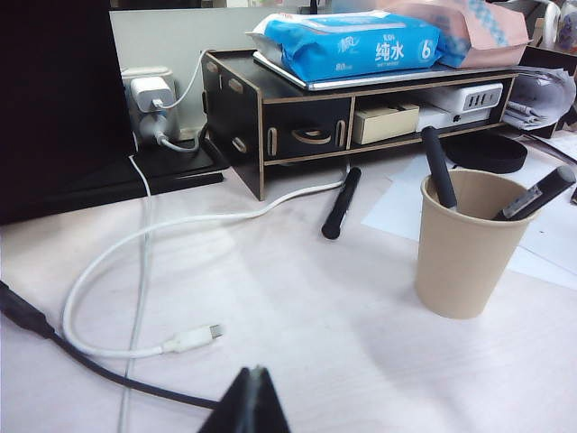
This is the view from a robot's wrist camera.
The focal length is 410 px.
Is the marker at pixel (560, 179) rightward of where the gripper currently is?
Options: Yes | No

Yes

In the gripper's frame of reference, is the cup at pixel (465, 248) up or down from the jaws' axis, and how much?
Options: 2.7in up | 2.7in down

2.7in down

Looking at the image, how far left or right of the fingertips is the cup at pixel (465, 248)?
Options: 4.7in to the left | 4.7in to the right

4.7in to the right

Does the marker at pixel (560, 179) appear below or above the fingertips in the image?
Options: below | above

above

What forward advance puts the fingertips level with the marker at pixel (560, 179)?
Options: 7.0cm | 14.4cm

14.4cm

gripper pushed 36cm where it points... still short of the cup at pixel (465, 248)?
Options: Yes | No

No

